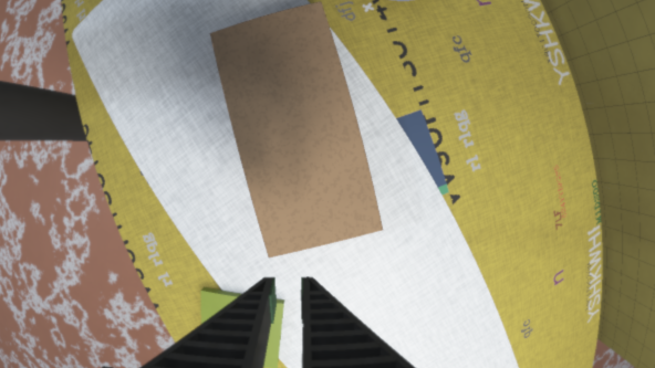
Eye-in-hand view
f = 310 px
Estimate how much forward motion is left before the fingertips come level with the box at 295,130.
8.4 cm
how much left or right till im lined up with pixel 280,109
Left by 1.0 cm
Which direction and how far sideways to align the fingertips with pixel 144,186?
Left by 14.3 cm
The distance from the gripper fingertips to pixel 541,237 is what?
27.7 cm
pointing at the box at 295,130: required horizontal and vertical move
Right by 0.1 cm / up by 8.0 cm
